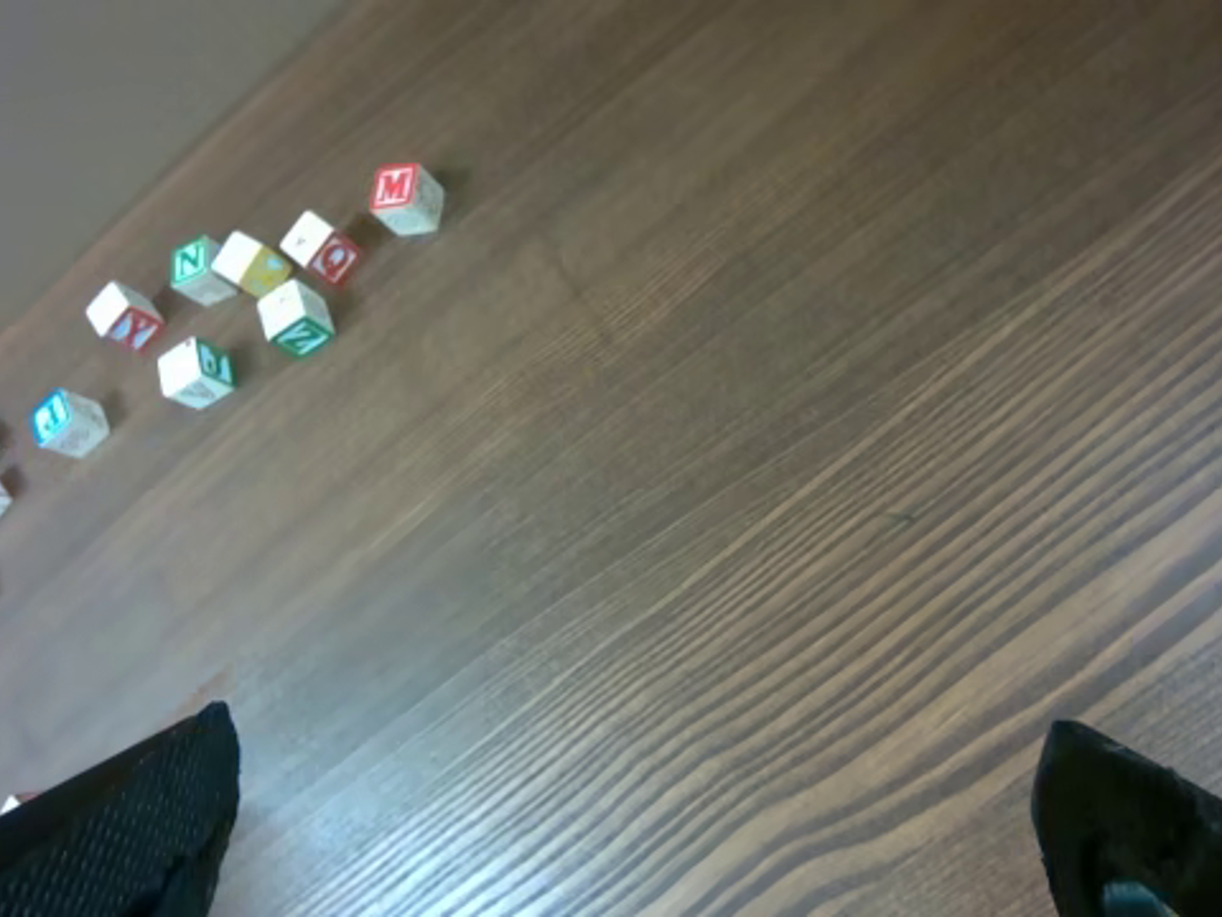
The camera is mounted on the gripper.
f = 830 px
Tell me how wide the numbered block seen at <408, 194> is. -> 4.4cm
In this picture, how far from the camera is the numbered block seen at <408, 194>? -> 49.5cm
